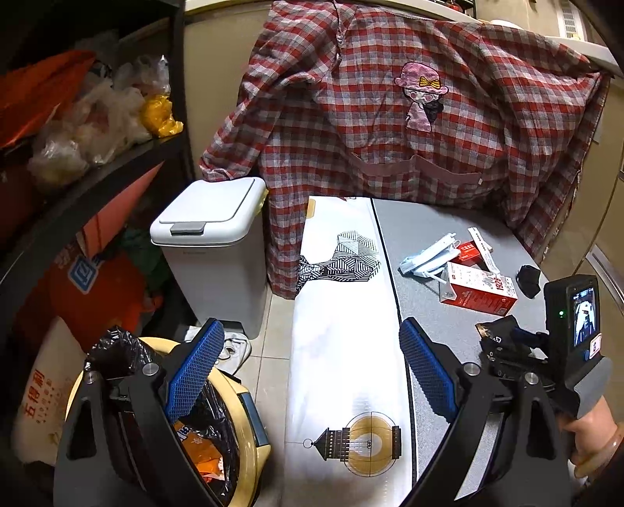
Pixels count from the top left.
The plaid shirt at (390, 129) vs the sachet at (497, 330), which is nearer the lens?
sachet

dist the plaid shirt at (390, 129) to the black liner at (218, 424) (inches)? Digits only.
23.8

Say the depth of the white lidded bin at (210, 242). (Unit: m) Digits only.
0.358

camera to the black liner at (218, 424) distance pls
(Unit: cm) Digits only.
20.2

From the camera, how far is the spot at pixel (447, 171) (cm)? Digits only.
42.1

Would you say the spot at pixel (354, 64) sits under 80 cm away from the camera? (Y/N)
Y

